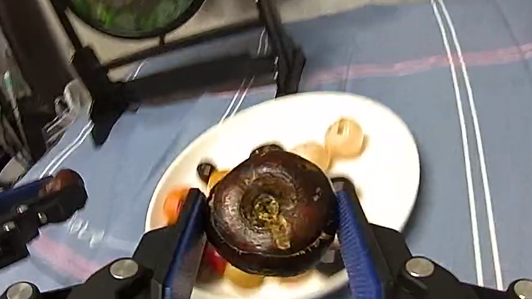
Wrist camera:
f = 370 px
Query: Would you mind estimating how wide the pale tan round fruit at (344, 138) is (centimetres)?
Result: 3.6 centimetres
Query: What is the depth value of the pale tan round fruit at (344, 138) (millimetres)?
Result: 337 millimetres
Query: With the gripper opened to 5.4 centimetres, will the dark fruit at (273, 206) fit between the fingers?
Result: Yes
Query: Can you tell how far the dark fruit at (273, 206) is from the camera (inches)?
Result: 4.3 inches
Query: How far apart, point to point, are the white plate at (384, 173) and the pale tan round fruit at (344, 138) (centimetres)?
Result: 5.1 centimetres
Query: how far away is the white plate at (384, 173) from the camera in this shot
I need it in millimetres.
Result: 309 millimetres
